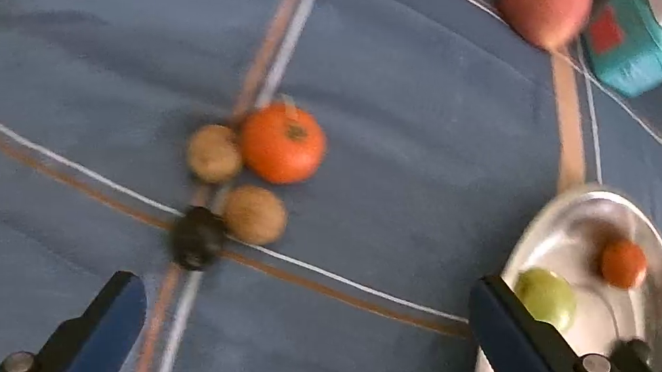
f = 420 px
Prompt: I need the width of the orange at [282, 142]. (in cm)
Response: about 3.8 cm

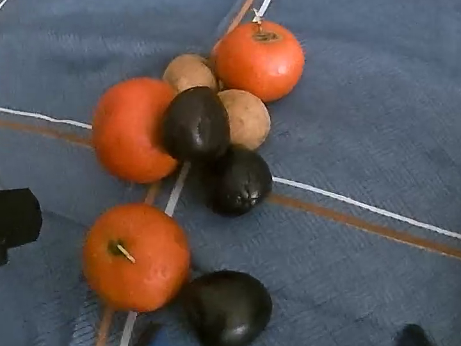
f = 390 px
Prompt: I need the width of the small dark fruit at [226, 307]. (in cm)
Response: about 2.6 cm

